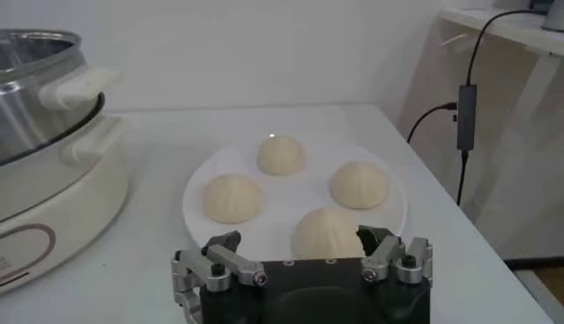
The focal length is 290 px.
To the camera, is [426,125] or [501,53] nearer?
[501,53]

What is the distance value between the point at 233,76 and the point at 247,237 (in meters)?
0.45

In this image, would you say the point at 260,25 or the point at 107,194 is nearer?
the point at 107,194

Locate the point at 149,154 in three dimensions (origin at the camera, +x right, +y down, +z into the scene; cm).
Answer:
(-25.3, -2.4, 54.1)

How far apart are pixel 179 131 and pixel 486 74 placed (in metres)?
0.68

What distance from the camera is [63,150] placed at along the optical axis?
0.31 metres

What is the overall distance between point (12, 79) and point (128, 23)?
423 millimetres

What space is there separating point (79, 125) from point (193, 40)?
39.2 centimetres

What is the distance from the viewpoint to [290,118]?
26.51 inches

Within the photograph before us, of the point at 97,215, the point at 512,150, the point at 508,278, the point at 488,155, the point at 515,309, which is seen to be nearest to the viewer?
the point at 515,309

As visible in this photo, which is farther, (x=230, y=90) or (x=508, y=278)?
(x=230, y=90)

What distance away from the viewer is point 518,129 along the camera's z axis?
21.43 inches

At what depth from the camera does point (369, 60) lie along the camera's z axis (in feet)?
2.25

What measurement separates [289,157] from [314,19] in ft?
1.09

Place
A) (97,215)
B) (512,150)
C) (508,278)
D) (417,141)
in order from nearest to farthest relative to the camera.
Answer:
(508,278) → (97,215) → (512,150) → (417,141)

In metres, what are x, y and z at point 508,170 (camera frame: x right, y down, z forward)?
(0.454, 0.006, 0.581)

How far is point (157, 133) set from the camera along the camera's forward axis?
61.8 centimetres

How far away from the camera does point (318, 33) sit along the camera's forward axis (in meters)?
0.65

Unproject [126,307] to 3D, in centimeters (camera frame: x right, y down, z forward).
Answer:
(-16.1, 14.3, 29.3)

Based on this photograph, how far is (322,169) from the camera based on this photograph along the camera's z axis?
1.621 ft

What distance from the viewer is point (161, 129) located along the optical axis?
63.4 centimetres

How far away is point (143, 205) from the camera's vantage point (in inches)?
16.63

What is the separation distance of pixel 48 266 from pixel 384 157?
522 millimetres
